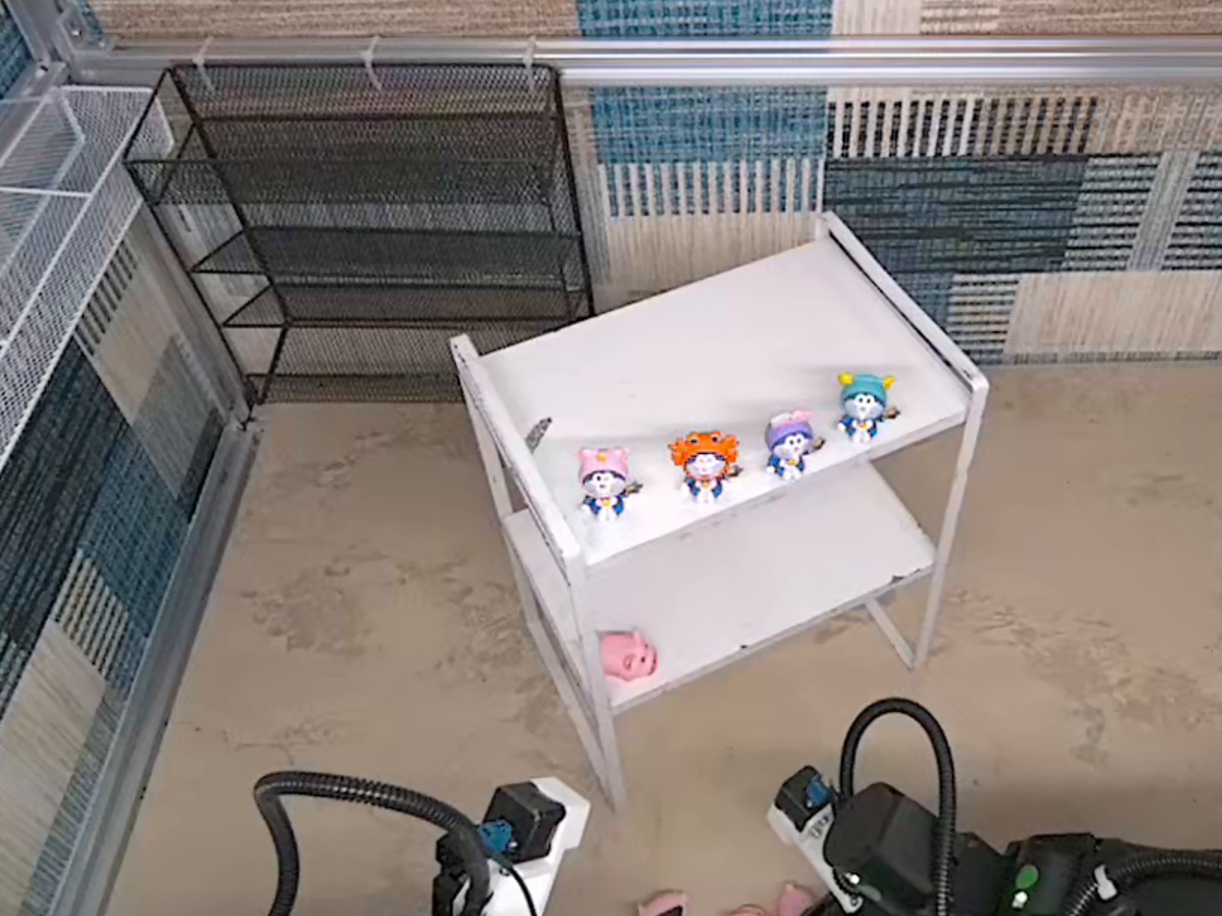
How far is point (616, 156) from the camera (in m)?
1.07
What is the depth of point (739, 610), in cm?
84.8
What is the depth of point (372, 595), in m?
1.07
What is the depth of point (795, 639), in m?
0.85
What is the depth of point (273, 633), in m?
1.04
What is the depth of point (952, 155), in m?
1.08
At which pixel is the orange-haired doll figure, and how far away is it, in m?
(705, 459), 0.671 m
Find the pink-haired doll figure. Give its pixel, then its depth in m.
(603, 483), 0.666 m
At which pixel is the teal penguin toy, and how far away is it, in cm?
(864, 399), 70.1 cm
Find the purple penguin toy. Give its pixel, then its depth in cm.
(789, 437), 68.3 cm
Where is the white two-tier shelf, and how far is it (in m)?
(711, 462), 0.672 m
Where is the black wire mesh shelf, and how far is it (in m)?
(341, 227), 1.119 m
